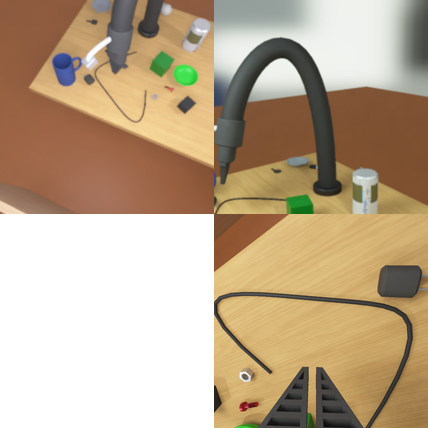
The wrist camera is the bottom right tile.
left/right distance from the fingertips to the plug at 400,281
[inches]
3.2 inches right

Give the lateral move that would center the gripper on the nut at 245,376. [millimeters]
110 millimeters left

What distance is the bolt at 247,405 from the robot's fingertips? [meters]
Approximately 0.227 meters

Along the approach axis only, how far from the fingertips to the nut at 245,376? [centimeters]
Approximately 9.4 centimeters

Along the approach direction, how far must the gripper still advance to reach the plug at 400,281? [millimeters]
Approximately 71 millimeters

